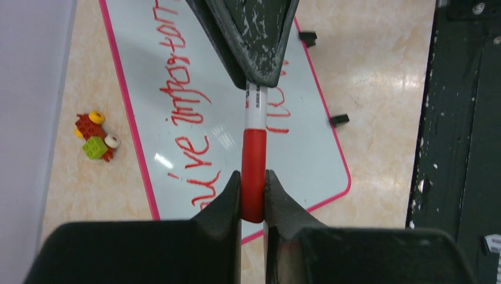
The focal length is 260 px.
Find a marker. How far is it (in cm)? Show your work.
Position in the image: (253, 181)
Edge pixels: (251, 221), (257, 86)
Span in the image = √((257 - 251)² + (221 - 86)²) = 135 px
Real span ≈ 6.2 cm
Distance = focal length · real span / span in the image = 260 · 6.2 / 135 = 11.9 cm
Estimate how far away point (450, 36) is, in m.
0.382
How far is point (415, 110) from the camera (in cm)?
39.1
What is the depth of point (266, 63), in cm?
11.0
